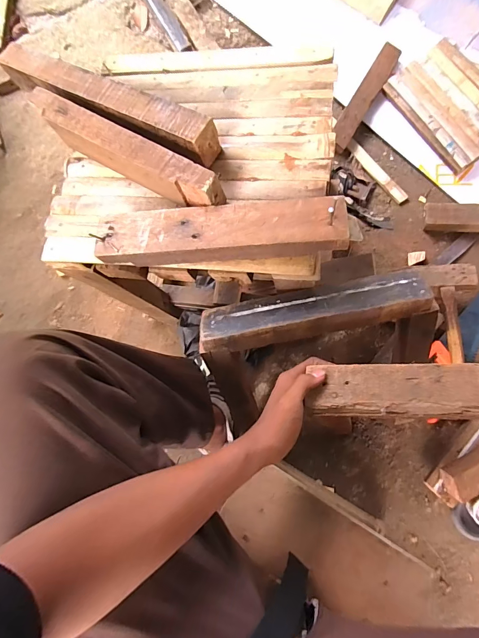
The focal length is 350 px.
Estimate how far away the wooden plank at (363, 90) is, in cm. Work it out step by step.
Edge pixels: (396, 47), (335, 146)
Real span ~ 31.3 cm
Apparent span = sqrt((396 - 335)**2 + (146 - 47)**2) = 116 px
Distance = focal length * real span / apparent span = 350 * 31.3 / 116 = 94.4 cm
